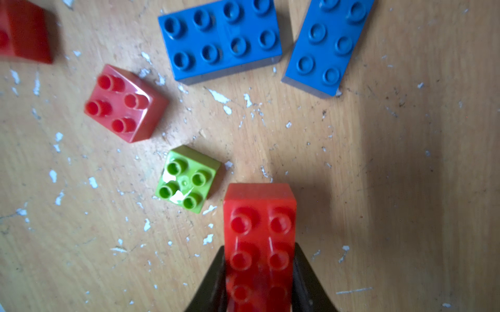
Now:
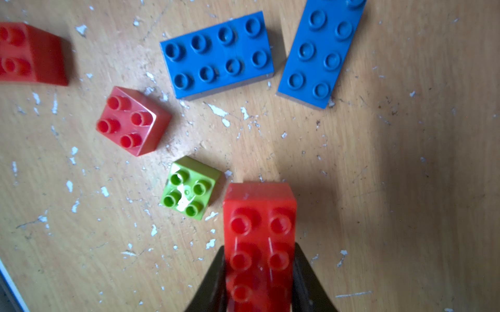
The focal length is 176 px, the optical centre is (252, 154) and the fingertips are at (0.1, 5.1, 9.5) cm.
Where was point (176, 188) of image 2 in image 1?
[173, 178]
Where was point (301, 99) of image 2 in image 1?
[310, 85]
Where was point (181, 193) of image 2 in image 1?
[178, 183]
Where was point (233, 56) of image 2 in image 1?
[239, 35]
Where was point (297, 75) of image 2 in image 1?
[307, 59]
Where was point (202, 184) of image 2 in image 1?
[202, 174]
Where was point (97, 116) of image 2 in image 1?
[85, 98]
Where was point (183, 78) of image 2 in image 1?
[184, 57]
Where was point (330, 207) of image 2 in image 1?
[334, 200]
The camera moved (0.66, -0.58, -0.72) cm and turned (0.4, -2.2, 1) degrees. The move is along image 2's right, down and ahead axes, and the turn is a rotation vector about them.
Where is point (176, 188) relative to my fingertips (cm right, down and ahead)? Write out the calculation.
Same point in image 1: (173, 178)
Lens distortion: small
With the camera's turn undone = (173, 178) rotated by (-0.4, 2.2, -1) degrees = (181, 180)
Disparity in y = 180 - 188 = -8 px, too small to triangulate
Estimated depth ≈ 12.2 cm
Right of the camera ≈ -5.3 cm
Down from the camera ≈ 2.2 cm
From the fingertips = (right, down, depth) - fingertips = (-5.3, 2.2, 12.2) - (0.1, 5.1, 9.5) = (-5.4, -2.9, 2.7) cm
Is that point where the fingertips would close? no
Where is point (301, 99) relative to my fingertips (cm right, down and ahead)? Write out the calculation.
Same point in image 1: (310, 85)
Lens distortion: small, but non-square pixels can throw off triangulation
Estimated depth ≈ 10.7 cm
Right of the camera = (x - centre x) * depth / focal length = (301 - 252) * 10.7 / 176 = 3.0 cm
Down from the camera = (y - centre y) * depth / focal length = (99 - 154) * 10.7 / 176 = -3.3 cm
From the fingertips = (right, down, depth) - fingertips = (3.0, -3.3, 10.7) - (0.1, 5.1, 9.5) = (2.9, -8.4, 1.2) cm
Is that point where the fingertips would close? no
